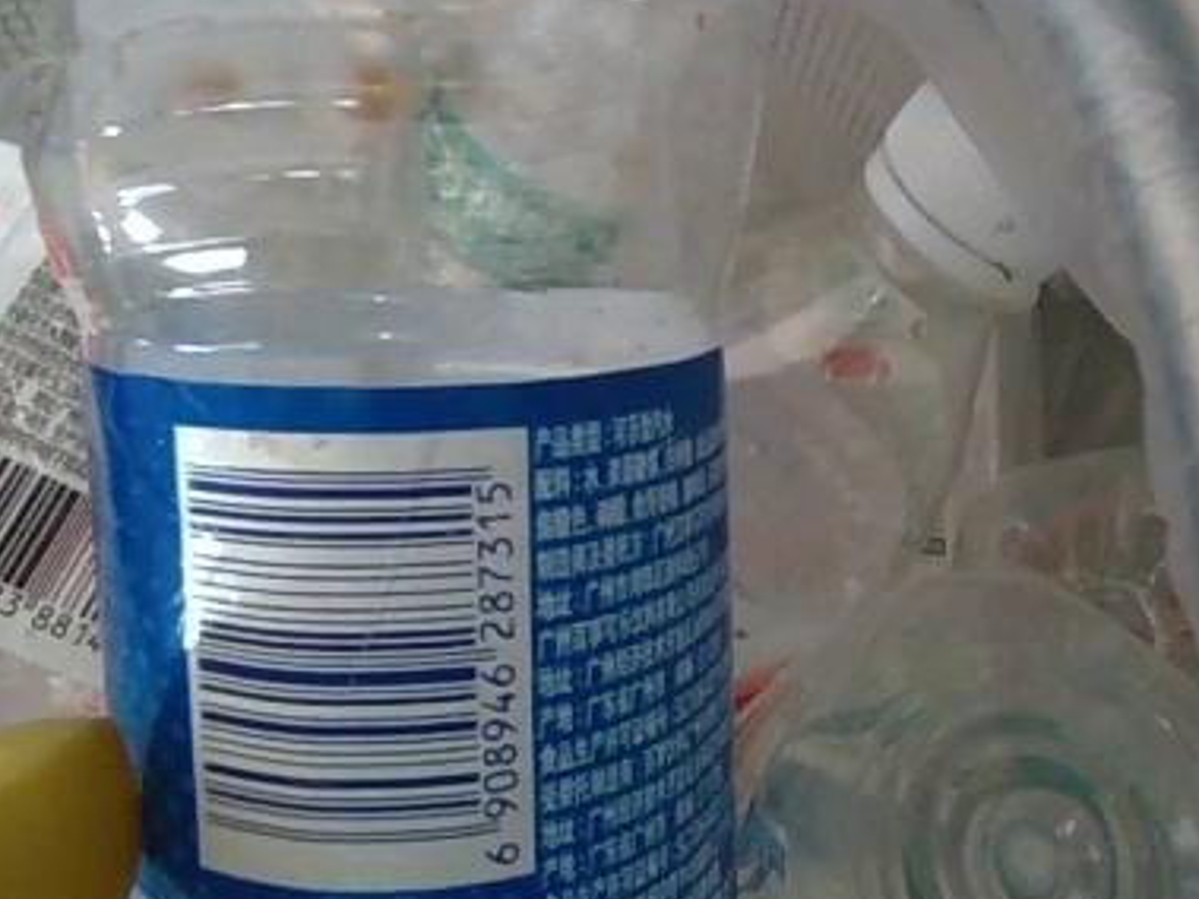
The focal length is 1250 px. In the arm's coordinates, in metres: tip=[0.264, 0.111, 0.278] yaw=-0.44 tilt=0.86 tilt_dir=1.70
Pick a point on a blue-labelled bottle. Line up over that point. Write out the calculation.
Blue-labelled bottle: pixel (428, 625)
Where the gripper would land: (740, 777)
Gap right in the image ≈ -0.012 m
Gap up in the image ≈ 0.011 m
Image right, in the arm's axes = (cos(yaw), sin(yaw)) = (cos(-0.44), sin(-0.44)) = (0.905, -0.426)
Image up, in the arm's axes = (-sin(yaw), cos(yaw)) = (0.426, 0.905)
Move = gap right × image right + gap up × image up = -0.012 × (0.905, -0.426) + 0.011 × (0.426, 0.905) = (-0.006, 0.015) m
Target = tip + move = (0.264, 0.111) + (-0.006, 0.015) = (0.258, 0.126) m
Length of the move = √((-0.006)² + 0.015²) = 0.016 m
Lined up before the move (within 0.02 m)? 0.016 < 0.02, so yes
